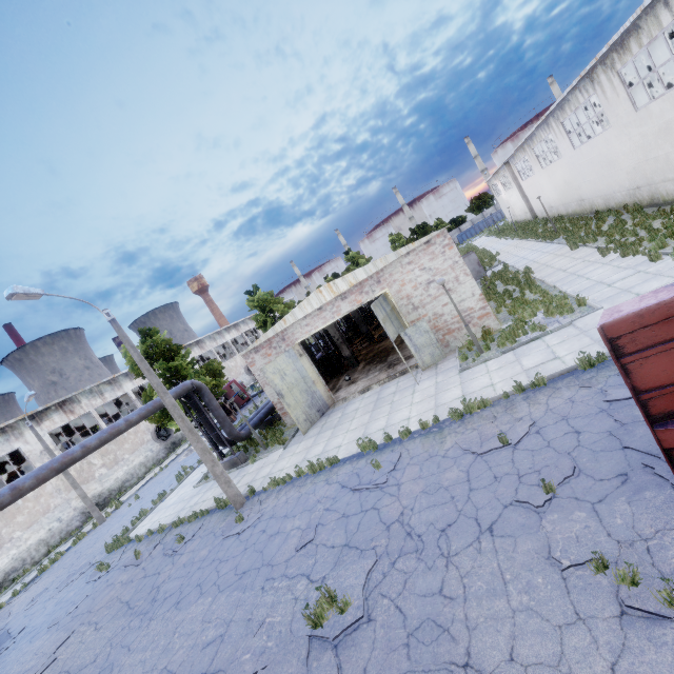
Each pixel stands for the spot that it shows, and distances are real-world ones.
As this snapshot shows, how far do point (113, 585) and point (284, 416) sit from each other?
10.0 meters

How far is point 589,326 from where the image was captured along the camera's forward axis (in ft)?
34.6

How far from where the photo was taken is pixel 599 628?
13.2ft

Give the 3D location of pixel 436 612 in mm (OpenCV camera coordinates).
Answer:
(1552, 4293, 5254)

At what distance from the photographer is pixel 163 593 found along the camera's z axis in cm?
1047

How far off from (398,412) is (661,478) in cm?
817

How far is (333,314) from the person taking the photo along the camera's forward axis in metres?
17.0

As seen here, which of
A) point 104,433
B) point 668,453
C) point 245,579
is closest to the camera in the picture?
point 668,453

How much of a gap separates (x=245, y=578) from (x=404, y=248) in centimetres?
1304

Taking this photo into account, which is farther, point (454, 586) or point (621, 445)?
point (621, 445)

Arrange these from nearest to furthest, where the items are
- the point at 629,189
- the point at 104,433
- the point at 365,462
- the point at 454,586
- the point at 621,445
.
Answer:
the point at 454,586
the point at 621,445
the point at 365,462
the point at 104,433
the point at 629,189

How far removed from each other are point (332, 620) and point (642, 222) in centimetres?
2177

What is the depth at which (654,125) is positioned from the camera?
15.3 m

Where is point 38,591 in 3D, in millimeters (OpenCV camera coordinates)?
(-16016, 13643, 18078)

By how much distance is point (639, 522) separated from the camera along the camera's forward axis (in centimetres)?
477

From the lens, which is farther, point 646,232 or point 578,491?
point 646,232

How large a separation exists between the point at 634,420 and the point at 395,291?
34.4ft

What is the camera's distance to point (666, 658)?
350cm

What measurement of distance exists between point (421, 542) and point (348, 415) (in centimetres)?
919

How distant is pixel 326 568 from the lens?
7473mm

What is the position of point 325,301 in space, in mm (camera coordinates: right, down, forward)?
(-545, -1739, 16609)

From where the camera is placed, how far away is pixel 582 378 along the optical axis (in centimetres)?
845

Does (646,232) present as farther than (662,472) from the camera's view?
Yes
